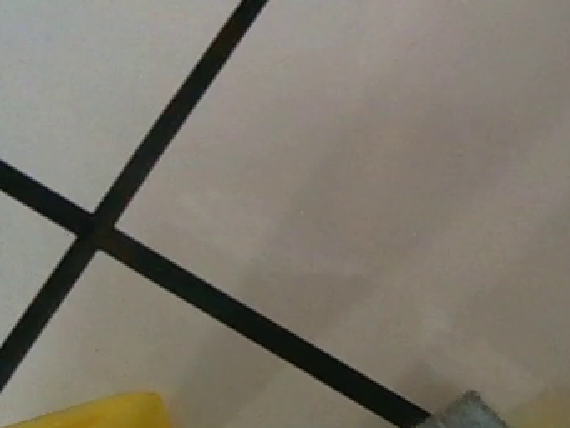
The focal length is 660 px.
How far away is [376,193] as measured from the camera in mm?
105

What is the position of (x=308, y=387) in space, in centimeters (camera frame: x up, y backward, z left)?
(-2.6, -10.0, -0.4)

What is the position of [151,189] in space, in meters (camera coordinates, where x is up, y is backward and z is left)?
(0.004, -0.107, 0.021)

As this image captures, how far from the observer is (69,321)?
0.10 m

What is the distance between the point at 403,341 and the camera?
10.0 centimetres

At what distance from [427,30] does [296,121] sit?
0.03m

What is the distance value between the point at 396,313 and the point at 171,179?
0.04 m

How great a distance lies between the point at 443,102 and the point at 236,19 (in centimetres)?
3.8

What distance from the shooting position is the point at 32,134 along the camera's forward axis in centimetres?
11.0

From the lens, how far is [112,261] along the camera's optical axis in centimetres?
10.5

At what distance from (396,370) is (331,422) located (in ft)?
0.04

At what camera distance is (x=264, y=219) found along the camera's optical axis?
0.344ft

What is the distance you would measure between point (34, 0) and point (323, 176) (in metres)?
0.06

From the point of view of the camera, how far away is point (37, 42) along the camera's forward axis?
0.371 ft

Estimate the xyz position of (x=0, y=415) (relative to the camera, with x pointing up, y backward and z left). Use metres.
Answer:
(-0.029, -0.101, 0.040)

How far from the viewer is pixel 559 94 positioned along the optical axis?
10.6 cm

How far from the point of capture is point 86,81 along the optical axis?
111 millimetres
